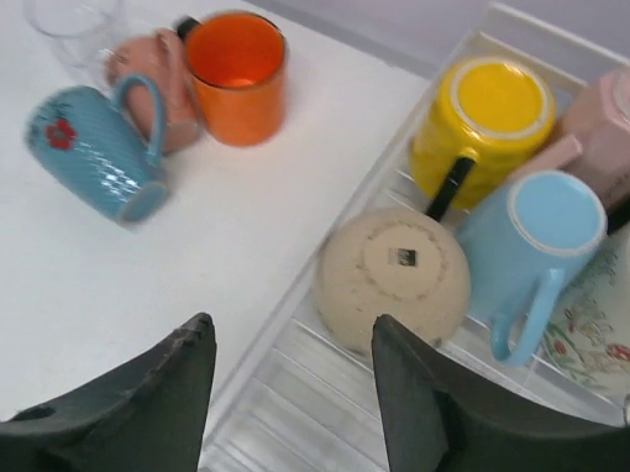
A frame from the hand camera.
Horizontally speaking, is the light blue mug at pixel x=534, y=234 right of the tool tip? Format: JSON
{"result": true}
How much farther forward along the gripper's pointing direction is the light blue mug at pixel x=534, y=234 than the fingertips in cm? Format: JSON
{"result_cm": 10.6}
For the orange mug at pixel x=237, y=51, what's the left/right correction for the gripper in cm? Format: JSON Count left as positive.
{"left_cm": 5.6}
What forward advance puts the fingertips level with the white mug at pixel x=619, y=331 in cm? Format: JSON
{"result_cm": 6.2}
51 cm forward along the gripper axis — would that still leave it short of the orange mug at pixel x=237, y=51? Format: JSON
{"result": false}
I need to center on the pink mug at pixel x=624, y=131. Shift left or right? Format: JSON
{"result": "right"}
